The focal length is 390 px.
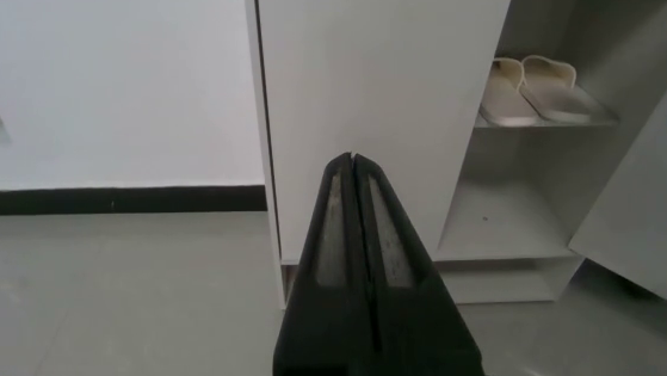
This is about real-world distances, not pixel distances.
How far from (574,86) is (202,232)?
767 mm

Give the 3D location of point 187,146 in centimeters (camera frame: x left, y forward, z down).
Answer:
(30.5, 81.0, -8.8)

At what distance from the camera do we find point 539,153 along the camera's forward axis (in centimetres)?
80.5

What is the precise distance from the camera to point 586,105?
62.1 centimetres

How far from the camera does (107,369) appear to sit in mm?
665

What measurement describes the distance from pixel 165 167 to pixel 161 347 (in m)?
0.365

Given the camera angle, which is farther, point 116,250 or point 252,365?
point 116,250

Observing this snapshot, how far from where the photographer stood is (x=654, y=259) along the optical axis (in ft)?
2.025

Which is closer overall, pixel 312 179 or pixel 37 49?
pixel 312 179

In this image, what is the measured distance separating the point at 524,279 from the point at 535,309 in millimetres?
59

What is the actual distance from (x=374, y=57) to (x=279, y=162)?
0.174 metres

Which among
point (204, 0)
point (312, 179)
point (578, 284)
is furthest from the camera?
point (578, 284)

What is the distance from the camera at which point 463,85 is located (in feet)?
1.517

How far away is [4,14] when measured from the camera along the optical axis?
63.9 centimetres

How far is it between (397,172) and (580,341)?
20.57 inches

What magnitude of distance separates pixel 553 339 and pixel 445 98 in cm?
54.8

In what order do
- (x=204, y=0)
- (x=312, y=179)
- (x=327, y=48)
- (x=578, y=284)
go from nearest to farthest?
(x=327, y=48) → (x=312, y=179) → (x=204, y=0) → (x=578, y=284)

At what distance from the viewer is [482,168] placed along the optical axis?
2.777 ft

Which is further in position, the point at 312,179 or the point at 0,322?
the point at 0,322

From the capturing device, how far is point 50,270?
79.8 centimetres

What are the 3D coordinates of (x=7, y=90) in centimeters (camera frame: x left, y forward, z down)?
(61.5, 71.5, -18.5)

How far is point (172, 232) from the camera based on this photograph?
34.06 inches

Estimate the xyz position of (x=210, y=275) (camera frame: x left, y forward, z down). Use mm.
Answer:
(252, 794, 177)
